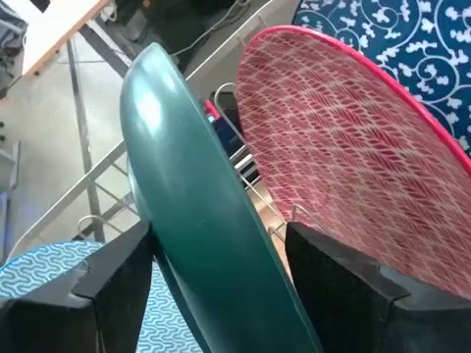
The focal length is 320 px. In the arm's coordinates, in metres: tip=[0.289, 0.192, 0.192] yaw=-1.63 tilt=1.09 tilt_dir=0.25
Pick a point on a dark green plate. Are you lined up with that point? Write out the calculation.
Dark green plate: at (199, 211)
Spot straight below the gripper: (221, 234)
Gap right in the picture ≈ 0.006 m (as if seen from straight overhead; perspective puts the point's pixel left of the landing spot)
Gap up in the picture ≈ -0.007 m (as if seen from straight overhead; perspective puts the point's pixel above the landing spot)
Picture right, in the arm's axes = (cos(yaw), sin(yaw)) = (cos(-1.63), sin(-1.63)) = (-0.059, -0.998)
Picture up, in the arm's axes = (-sin(yaw), cos(yaw)) = (0.998, -0.059)
Move = gap right · picture right + gap up · picture up = 0.006 · (-0.059, -0.998) + (-0.007) · (0.998, -0.059) = (-0.007, -0.006) m
Goal = tip + move = (0.289, 0.192) + (-0.007, -0.006) = (0.282, 0.186) m
Distance to move = √((-0.007)² + (-0.006)²) = 0.009 m
Lined up (within 0.02 m)? 0.009 < 0.02, so yes
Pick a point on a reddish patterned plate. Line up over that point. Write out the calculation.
Reddish patterned plate: at (346, 147)
Spot straight below the gripper: (221, 234)
Gap right in the picture ≈ 0.049 m
Gap up in the picture ≈ 0.068 m
Picture right, in the arm's axes = (cos(yaw), sin(yaw)) = (cos(-1.63), sin(-1.63)) = (-0.059, -0.998)
Picture up, in the arm's axes = (-sin(yaw), cos(yaw)) = (0.998, -0.059)
Move = gap right · picture right + gap up · picture up = 0.049 · (-0.059, -0.998) + 0.068 · (0.998, -0.059) = (0.065, -0.053) m
Goal = tip + move = (0.289, 0.192) + (0.065, -0.053) = (0.354, 0.139) m
Distance to move = √(0.065² + (-0.053)²) = 0.084 m
Lined up before moving (within 0.02 m)? 0.084 ≥ 0.02, so no
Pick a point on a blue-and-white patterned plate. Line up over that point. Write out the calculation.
Blue-and-white patterned plate: at (425, 59)
Spot straight below the gripper: (221, 234)
Gap right in the picture ≈ 0.099 m
Gap up in the picture ≈ 0.100 m
Picture right, in the arm's axes = (cos(yaw), sin(yaw)) = (cos(-1.63), sin(-1.63)) = (-0.059, -0.998)
Picture up, in the arm's axes = (-sin(yaw), cos(yaw)) = (0.998, -0.059)
Move = gap right · picture right + gap up · picture up = 0.099 · (-0.059, -0.998) + 0.100 · (0.998, -0.059) = (0.094, -0.105) m
Goal = tip + move = (0.289, 0.192) + (0.094, -0.105) = (0.383, 0.087) m
Distance to move = √(0.094² + (-0.105)²) = 0.141 m
Lined up before moving (within 0.02 m)? 0.141 ≥ 0.02, so no
